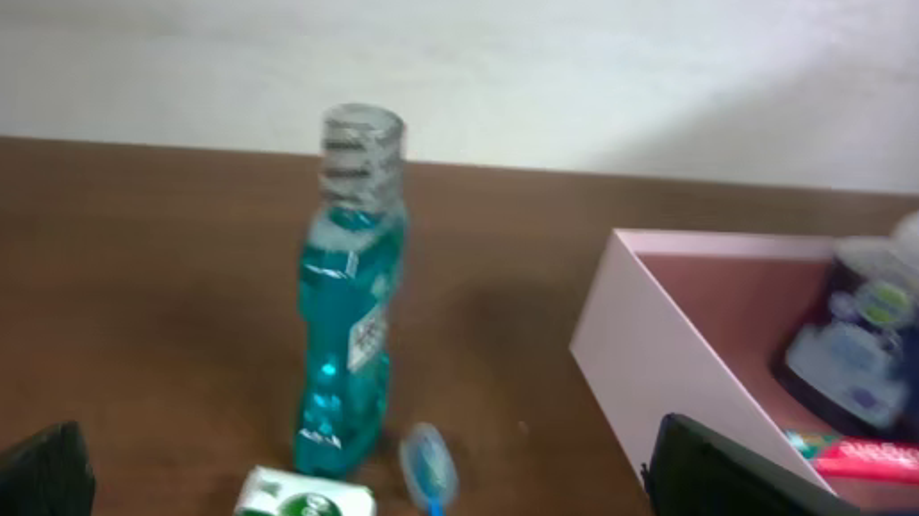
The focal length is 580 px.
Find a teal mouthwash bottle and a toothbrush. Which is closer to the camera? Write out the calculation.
Teal mouthwash bottle: pixel (357, 236), depth ≈ 22.4 cm
Toothbrush: pixel (423, 456), depth ≈ 27.7 cm
Compare the depths: 22.4 < 27.7
Closer: teal mouthwash bottle
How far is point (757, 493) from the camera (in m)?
0.070
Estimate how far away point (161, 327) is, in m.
0.368
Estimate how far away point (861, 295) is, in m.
0.319
